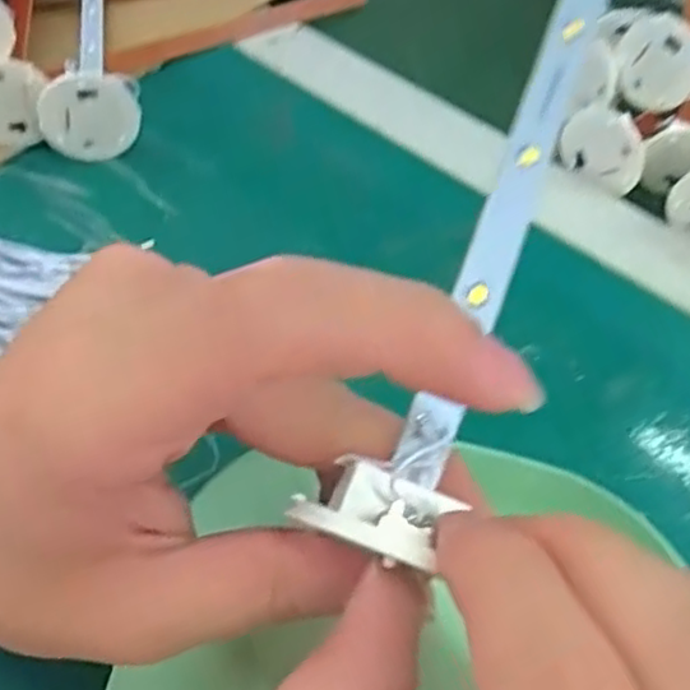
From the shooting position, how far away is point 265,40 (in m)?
0.404

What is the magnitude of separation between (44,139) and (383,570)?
0.265 m

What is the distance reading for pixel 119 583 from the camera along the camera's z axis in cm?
14.9

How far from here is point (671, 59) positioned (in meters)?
0.350

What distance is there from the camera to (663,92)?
1.172 ft

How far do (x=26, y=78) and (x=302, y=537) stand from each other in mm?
247

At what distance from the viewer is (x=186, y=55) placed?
38.4 centimetres

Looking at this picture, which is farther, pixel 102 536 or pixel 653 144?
pixel 653 144

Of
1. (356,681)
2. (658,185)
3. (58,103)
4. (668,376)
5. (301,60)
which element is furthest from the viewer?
(301,60)

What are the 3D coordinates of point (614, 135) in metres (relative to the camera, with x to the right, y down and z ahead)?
(0.113, -0.088, 0.345)

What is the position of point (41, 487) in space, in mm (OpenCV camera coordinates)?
(-50, 23, 131)

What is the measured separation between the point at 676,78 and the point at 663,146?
3.2cm

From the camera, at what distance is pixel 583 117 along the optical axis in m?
0.353

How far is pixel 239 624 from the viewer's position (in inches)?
6.09

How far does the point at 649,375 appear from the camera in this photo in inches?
11.23

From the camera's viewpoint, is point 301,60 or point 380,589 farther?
point 301,60

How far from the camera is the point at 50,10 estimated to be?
395 millimetres

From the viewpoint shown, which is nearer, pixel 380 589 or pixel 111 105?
pixel 380 589

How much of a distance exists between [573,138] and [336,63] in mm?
128

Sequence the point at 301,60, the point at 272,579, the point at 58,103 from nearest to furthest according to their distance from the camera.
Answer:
the point at 272,579 → the point at 58,103 → the point at 301,60

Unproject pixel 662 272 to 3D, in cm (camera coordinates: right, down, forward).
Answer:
(12.3, -2.8, 31.7)

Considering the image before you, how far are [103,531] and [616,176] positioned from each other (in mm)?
281
